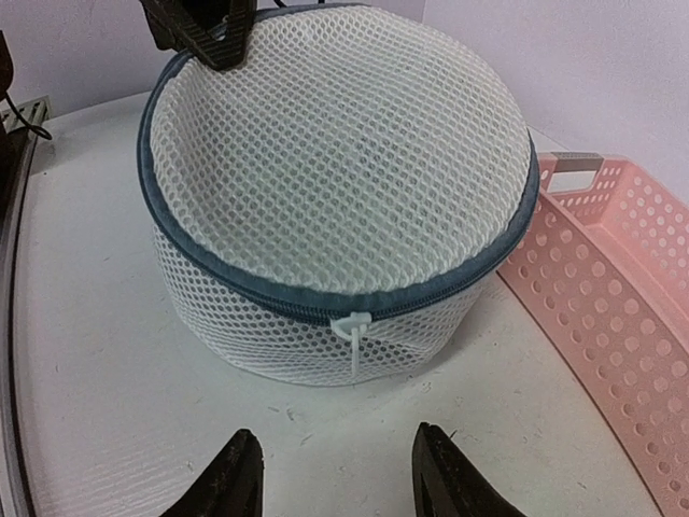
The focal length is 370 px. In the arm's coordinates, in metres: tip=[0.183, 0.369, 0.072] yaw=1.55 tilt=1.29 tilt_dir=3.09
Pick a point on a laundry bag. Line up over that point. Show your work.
Laundry bag: at (340, 183)
Where the gripper would land: (322, 497)
Error right in the picture ≈ -0.002 m
Error up in the picture ≈ 0.076 m
Picture right, in the arm's axes = (cos(yaw), sin(yaw)) = (cos(1.55), sin(1.55)) = (0.021, 1.000)
Picture up, in the arm's axes = (-sin(yaw), cos(yaw)) = (-1.000, 0.021)
Move = error right × picture right + error up × picture up = -0.002 × (0.021, 1.000) + 0.076 × (-1.000, 0.021) = (-0.076, 0.000) m
New position = tip + move = (0.183, 0.369) + (-0.076, 0.000) = (0.107, 0.369) m
Length of the move = √((-0.076)² + 0.000²) = 0.076 m
Lined up to begin with (within 0.02 m)? 0.076 ≥ 0.02, so no
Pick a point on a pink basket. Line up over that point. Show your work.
Pink basket: at (599, 266)
Where the gripper would land: (322, 497)
Error right in the picture ≈ 0.148 m
Error up in the picture ≈ 0.089 m
Picture right, in the arm's axes = (cos(yaw), sin(yaw)) = (cos(1.55), sin(1.55)) = (0.021, 1.000)
Picture up, in the arm's axes = (-sin(yaw), cos(yaw)) = (-1.000, 0.021)
Move = error right × picture right + error up × picture up = 0.148 × (0.021, 1.000) + 0.089 × (-1.000, 0.021) = (-0.086, 0.150) m
New position = tip + move = (0.183, 0.369) + (-0.086, 0.150) = (0.097, 0.519) m
Length of the move = √((-0.086)² + 0.150²) = 0.173 m
Lined up to begin with (within 0.02 m)? 0.173 ≥ 0.02, so no
